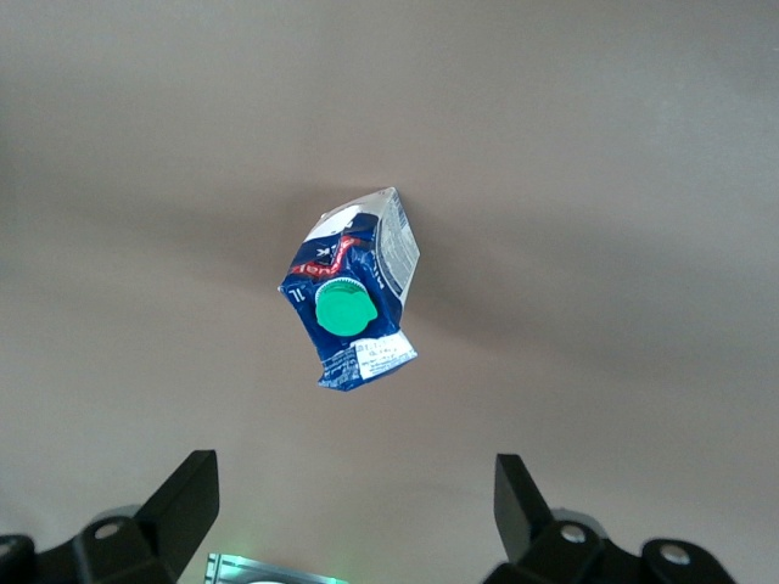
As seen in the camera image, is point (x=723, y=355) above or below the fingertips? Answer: above
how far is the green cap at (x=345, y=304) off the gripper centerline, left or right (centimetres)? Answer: left by 1.5 cm
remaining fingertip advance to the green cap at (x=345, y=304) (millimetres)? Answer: ~104 mm
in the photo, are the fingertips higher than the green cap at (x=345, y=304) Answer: no
